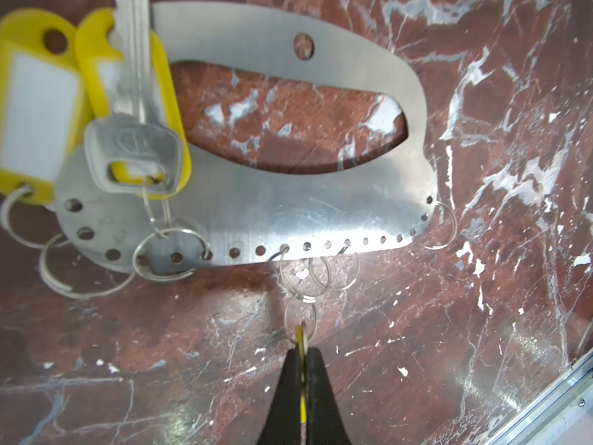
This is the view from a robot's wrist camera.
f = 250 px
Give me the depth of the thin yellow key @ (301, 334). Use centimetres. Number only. 12.3
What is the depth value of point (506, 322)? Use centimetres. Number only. 19.7
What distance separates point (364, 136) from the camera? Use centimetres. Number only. 10.8
